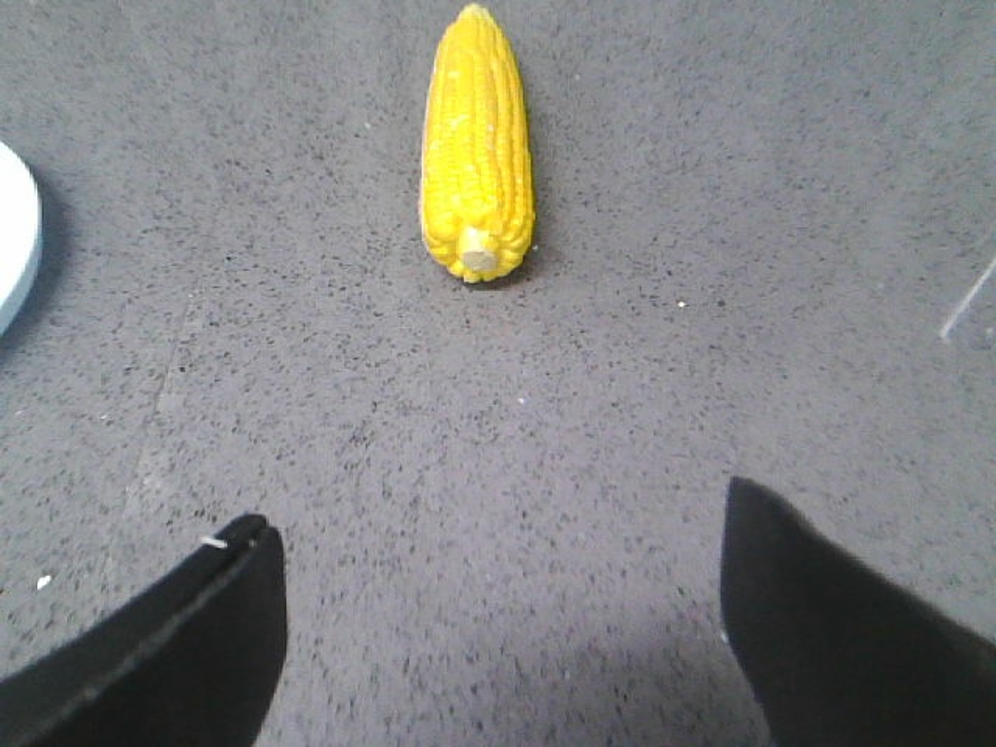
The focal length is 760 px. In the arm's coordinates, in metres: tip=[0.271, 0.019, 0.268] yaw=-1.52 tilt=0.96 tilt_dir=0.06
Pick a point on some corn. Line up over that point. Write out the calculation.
Corn: pixel (478, 217)
Spot straight below the gripper: (522, 738)
Offset right in the picture ≈ -0.012 m
Offset up in the picture ≈ 0.184 m
Picture right, in the arm's axes = (cos(yaw), sin(yaw)) = (cos(-1.52), sin(-1.52)) = (0.051, -0.999)
Picture up, in the arm's axes = (-sin(yaw), cos(yaw)) = (0.999, 0.051)
Move = offset right × picture right + offset up × picture up = -0.012 × (0.051, -0.999) + 0.184 × (0.999, 0.051) = (0.183, 0.021) m
Target = tip + move = (0.271, 0.019) + (0.183, 0.021) = (0.454, 0.040) m
Length of the move = √(0.183² + 0.021²) = 0.184 m
Lined up to begin with (within 0.02 m)? 0.184 ≥ 0.02, so no
